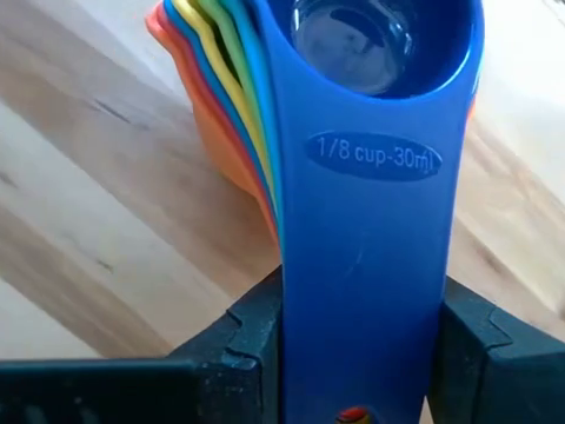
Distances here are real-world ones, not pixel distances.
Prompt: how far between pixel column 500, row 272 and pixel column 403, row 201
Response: 0.12 meters

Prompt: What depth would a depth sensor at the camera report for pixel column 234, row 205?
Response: Estimated at 0.15 meters.

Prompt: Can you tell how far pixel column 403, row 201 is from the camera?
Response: Depth: 0.07 meters.

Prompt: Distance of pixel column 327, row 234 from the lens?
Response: 0.07 meters from the camera.

